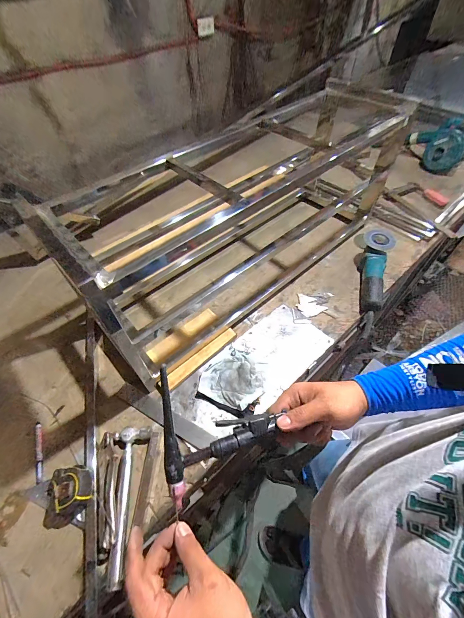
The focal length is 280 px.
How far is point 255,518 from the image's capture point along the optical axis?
1.124m

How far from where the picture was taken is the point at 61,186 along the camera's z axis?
5.051 feet

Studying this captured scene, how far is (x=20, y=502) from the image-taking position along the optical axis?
0.551 meters

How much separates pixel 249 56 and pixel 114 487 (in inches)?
80.47

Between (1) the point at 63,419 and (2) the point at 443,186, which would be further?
(2) the point at 443,186

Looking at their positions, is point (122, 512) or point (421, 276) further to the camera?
point (421, 276)

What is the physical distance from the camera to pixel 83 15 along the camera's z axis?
3.619 ft

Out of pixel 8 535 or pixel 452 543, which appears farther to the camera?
pixel 8 535

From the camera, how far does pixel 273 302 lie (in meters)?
0.855

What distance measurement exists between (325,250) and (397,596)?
0.930m

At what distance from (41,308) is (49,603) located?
705mm

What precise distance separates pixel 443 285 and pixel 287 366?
1848 millimetres

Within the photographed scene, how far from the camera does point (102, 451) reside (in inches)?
23.44

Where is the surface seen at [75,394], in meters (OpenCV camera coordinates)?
(-0.400, 0.220, 0.693)

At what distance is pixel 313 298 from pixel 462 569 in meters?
0.722

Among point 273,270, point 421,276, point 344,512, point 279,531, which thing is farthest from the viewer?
point 421,276

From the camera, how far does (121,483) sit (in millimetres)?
560

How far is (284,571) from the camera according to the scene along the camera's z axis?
1.011 meters

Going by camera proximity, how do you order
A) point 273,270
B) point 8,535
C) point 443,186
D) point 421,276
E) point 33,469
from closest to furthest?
point 8,535, point 33,469, point 273,270, point 443,186, point 421,276

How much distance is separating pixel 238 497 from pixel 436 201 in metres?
1.527

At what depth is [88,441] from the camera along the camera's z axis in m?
0.615

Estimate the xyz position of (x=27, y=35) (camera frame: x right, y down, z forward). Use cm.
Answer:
(-77.5, -103.3, 107.6)

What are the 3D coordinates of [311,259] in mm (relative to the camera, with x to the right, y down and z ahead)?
(280, -173, 986)
